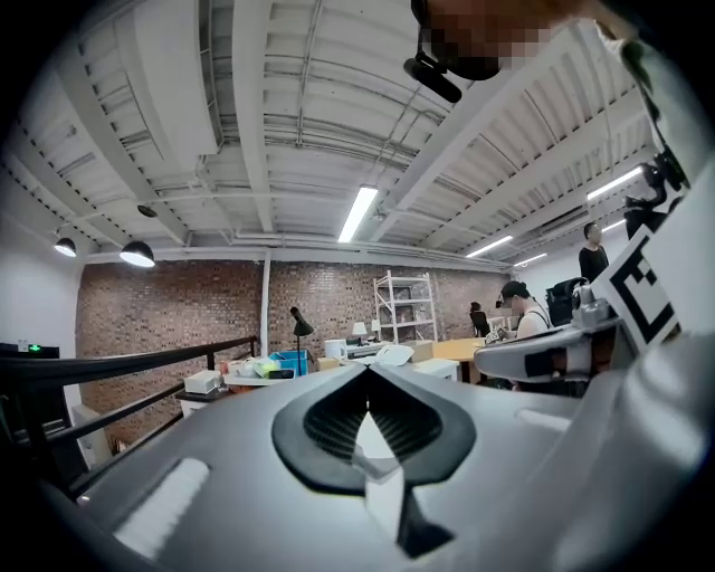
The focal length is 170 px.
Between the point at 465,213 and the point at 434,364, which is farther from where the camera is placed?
the point at 465,213

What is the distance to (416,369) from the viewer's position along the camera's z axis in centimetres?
105.8

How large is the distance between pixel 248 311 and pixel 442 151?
3542 millimetres

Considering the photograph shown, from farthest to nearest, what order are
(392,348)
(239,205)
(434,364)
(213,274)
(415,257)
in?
(415,257)
(213,274)
(239,205)
(392,348)
(434,364)

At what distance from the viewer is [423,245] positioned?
3923mm

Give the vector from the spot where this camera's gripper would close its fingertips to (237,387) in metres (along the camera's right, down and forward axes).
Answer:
(-0.673, 0.511, 0.590)

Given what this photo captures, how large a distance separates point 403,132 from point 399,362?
7.224ft

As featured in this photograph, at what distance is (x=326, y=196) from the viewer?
7.580ft

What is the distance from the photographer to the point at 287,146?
1.463 meters

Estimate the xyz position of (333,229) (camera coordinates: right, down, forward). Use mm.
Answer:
(-545, -1037, 3199)

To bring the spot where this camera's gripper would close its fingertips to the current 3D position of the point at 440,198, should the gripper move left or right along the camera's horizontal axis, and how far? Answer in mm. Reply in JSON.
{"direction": "right", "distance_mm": 1294}

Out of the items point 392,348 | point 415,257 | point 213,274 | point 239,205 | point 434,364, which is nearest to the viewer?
point 434,364

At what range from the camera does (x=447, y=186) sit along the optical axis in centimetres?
217.9

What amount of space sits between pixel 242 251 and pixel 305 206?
147.0 centimetres

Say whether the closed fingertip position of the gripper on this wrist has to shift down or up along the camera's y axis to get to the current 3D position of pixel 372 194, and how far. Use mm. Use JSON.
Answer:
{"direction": "up", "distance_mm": 946}

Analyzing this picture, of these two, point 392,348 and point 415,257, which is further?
point 415,257

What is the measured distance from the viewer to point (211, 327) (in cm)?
229.1

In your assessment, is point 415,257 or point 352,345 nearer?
point 352,345

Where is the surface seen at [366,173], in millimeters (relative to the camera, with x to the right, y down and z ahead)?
(73, -1409, 1965)

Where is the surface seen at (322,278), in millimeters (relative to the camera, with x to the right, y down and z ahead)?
(-744, -69, 3167)

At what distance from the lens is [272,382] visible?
720 millimetres

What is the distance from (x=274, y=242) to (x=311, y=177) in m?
1.328

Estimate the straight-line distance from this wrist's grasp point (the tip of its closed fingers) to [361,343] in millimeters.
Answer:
2473

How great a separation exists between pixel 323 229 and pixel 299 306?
153.9 centimetres

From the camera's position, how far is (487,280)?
16.078 ft

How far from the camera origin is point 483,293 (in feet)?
15.294

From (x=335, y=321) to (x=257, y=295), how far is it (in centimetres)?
148.8
